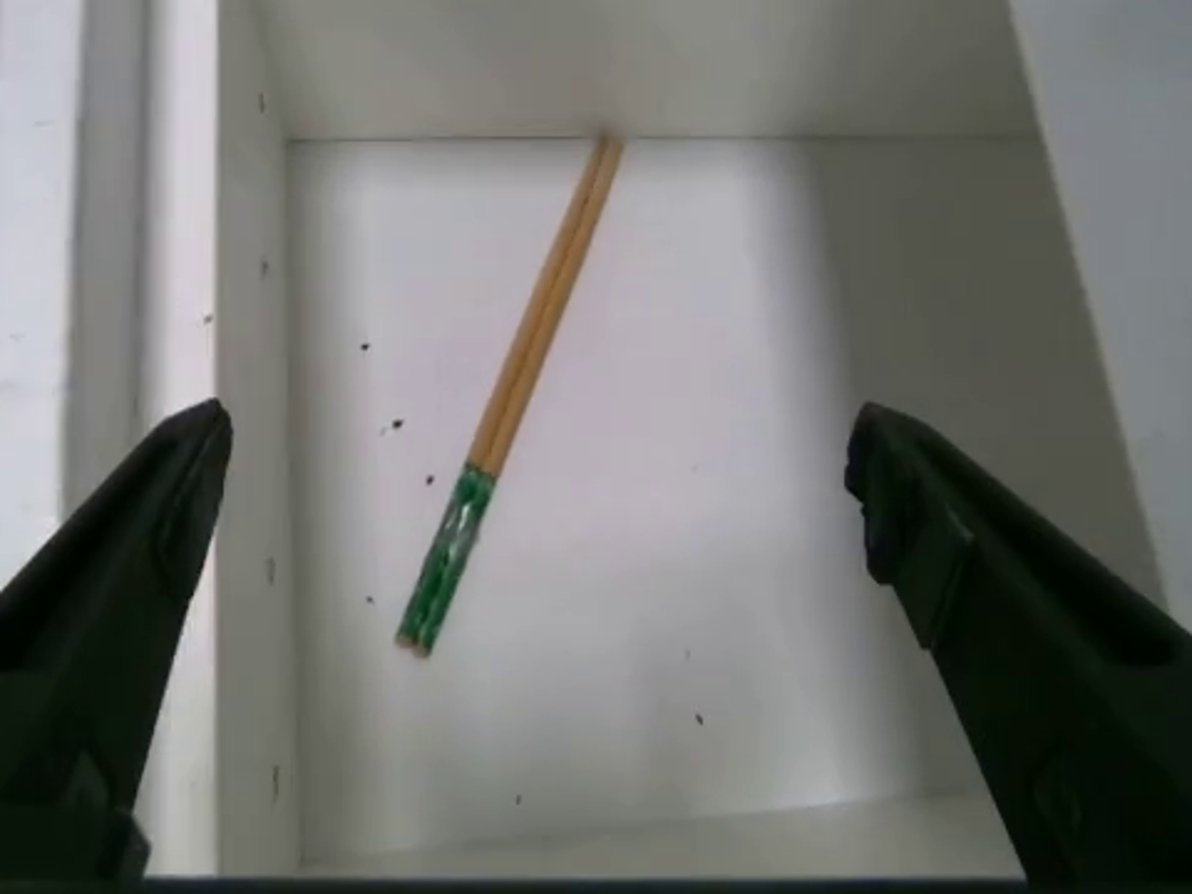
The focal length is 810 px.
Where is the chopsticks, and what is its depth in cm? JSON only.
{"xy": [530, 376], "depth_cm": 31.9}
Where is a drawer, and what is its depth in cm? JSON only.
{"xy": [815, 497], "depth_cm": 31.6}
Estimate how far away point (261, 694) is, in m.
0.217
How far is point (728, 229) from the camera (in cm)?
33.9
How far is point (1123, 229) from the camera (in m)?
0.159
